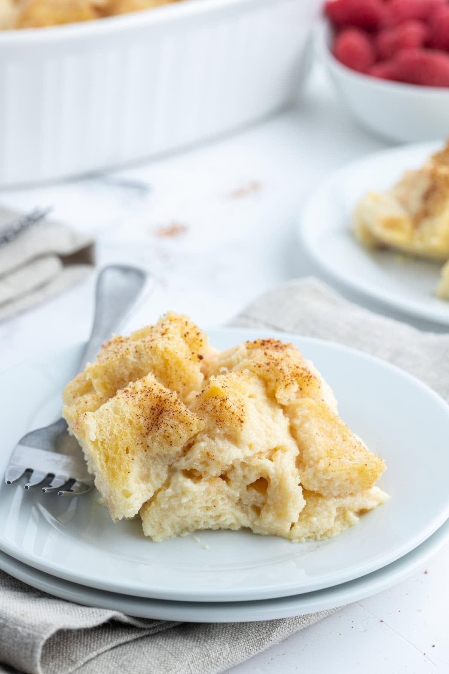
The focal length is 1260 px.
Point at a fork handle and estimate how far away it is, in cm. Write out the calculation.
Pixel: (114, 303)
Opposite edges: (79, 368), (133, 267)
Size in pixels = √((133 - 79)² + (368 - 267)²) = 115 px
True size ≈ 4.9 cm
Distance = focal length · true size / size in pixels = 1260 · 4.9 / 115 = 53.7 cm
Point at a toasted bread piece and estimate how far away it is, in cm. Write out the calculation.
Pixel: (135, 443)
Opposite edges: (107, 505), (162, 386)
Size in pixels = √((162 - 107)² + (505 - 386)²) = 131 px
True size ≈ 4.3 cm
Distance = focal length · true size / size in pixels = 1260 · 4.3 / 131 = 41.4 cm
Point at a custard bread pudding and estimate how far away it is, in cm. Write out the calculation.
Pixel: (219, 437)
Opposite edges: (65, 388), (385, 496)
Size in pixels = √((385 - 65)² + (496 - 388)²) = 338 px
True size ≈ 11.2 cm
Distance = focal length · true size / size in pixels = 1260 · 11.2 / 338 = 41.8 cm
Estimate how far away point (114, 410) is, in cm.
41.9
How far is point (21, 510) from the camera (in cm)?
42.1
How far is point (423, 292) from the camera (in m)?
0.590
